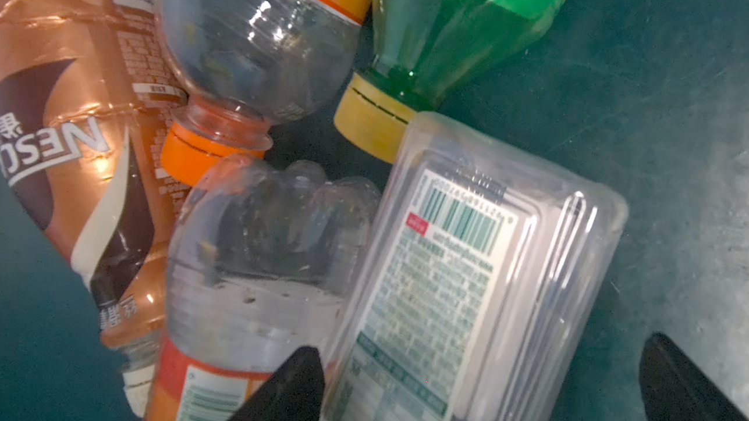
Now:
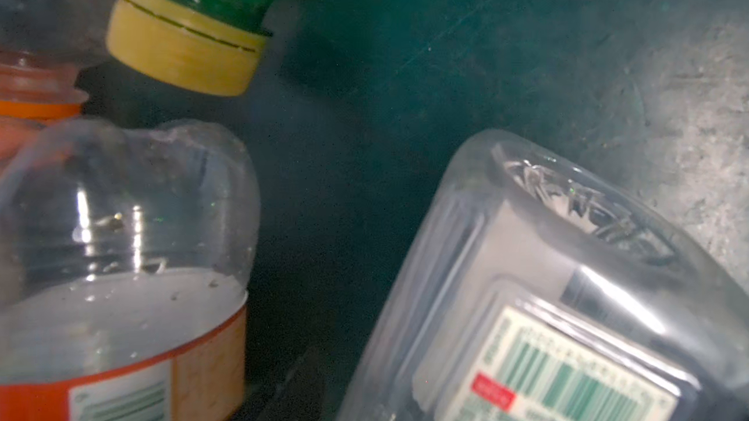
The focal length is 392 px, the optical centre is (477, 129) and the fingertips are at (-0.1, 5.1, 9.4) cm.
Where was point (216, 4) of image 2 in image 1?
[413, 96]
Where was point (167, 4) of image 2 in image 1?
[383, 96]
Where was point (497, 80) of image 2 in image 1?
[631, 176]
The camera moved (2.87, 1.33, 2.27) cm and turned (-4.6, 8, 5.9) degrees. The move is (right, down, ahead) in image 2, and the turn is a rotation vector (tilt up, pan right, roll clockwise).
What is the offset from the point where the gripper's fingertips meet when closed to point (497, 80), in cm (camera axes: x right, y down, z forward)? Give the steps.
Same point in image 1: (631, 176)
Lens distortion: small
Corrected for the turn = (631, 176) rotated by (4.6, -8, -5.9) degrees = (572, 130)
Shift in x = 572 - 497 = 75 px
Pixels from centre = 572 - 477 = 95 px
Depth = (focal length * move right - pixels from centre * move ahead) / shift = (392 * 2.87 - 95 * 2.27) / 75 = (1125.04 - 215.65) / 75 = 909.39 / 75 = 12.1 cm
Right of the camera = (x - centre x) * depth / focal length = (497 - 477) * 12.1 / 392 = 0.6 cm
Down from the camera = (y - centre y) * depth / focal length = (80 - 129) * 12.1 / 392 = -1.5 cm
From the fingertips = (right, down, depth) - fingertips = (0.6, -1.5, 12.1) - (-0.1, 5.1, 9.4) = (0.7, -6.6, 2.7) cm
Between the fingers? no
